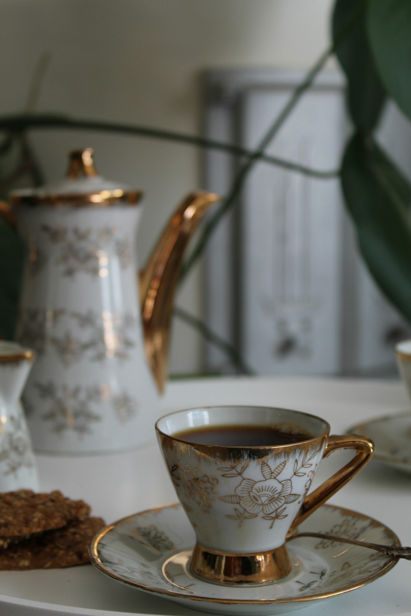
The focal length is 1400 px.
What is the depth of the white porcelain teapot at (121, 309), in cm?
89.5
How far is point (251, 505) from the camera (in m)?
0.668
